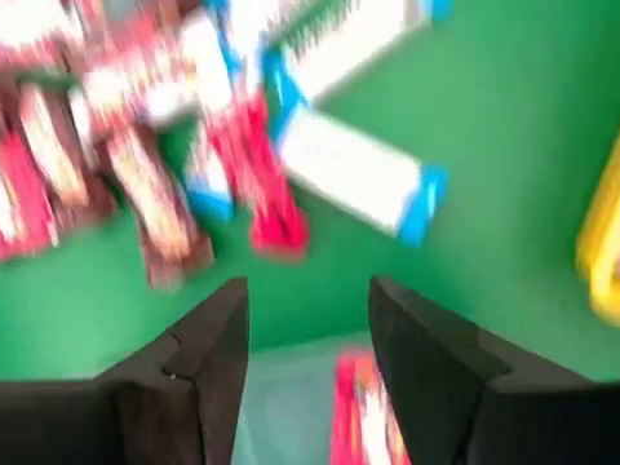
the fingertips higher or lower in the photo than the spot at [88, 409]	higher
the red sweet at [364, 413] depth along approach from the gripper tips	2.4 inches
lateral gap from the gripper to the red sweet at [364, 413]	1.4 inches right
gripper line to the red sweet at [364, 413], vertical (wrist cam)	3.8 inches down
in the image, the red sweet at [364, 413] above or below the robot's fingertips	below
